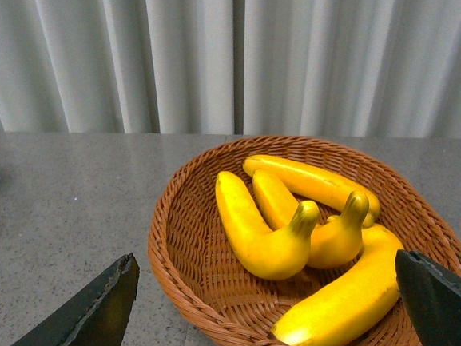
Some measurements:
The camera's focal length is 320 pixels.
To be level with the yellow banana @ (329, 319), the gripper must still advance 65 millimetres.
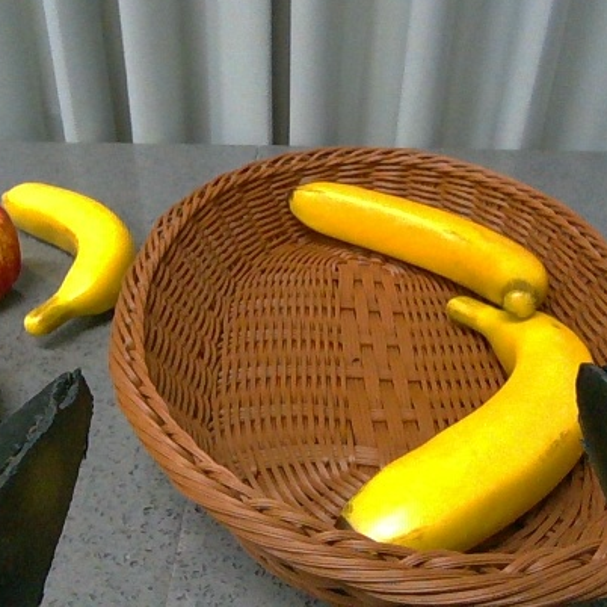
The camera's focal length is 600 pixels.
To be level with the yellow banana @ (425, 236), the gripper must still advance 256 millimetres.
